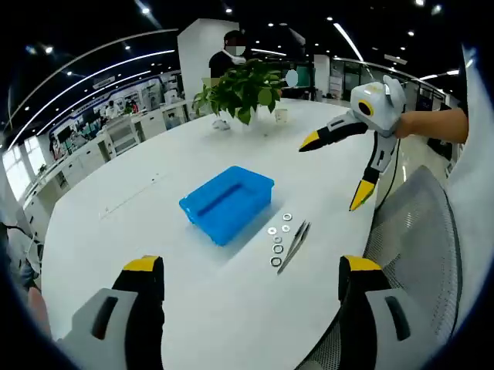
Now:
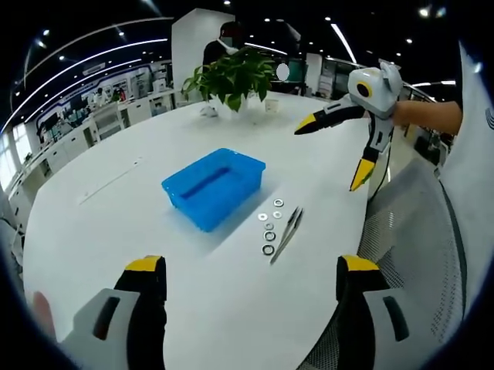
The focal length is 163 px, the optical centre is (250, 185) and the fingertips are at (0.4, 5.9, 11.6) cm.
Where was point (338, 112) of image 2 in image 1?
[341, 129]
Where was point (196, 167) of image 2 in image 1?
[210, 185]
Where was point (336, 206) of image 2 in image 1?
[340, 220]
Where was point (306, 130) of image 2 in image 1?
[310, 147]
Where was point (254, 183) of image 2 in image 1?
[264, 199]
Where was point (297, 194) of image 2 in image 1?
[304, 209]
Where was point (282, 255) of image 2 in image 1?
[289, 266]
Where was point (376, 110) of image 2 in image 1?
[378, 128]
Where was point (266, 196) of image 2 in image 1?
[276, 210]
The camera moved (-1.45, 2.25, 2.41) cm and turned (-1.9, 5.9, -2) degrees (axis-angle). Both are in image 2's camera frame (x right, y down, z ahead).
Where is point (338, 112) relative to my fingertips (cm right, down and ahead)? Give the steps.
Match in image 1: (341, 129)
Lens distortion: too large to triangulate
Depth ≈ 22.8 cm
Right of the camera ≈ 15.0 cm
Down from the camera ≈ -12.4 cm
From the fingertips = (right, down, depth) − fingertips = (15.0, -12.4, 22.8) − (0.4, 5.9, 11.6) = (14.6, -18.3, 11.2) cm
Would the fingertips close on that exact spot? no
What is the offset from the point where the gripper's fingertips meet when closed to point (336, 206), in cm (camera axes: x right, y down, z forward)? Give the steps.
Match in image 1: (340, 220)
Lens distortion: too large to triangulate
Depth ≈ 29.9 cm
Right of the camera ≈ 17.5 cm
Down from the camera ≈ 4.2 cm
From the fingertips = (right, down, depth) − fingertips = (17.5, 4.2, 29.9) − (0.4, 5.9, 11.6) = (17.1, -1.7, 18.3) cm
Would the fingertips close on that exact spot? no
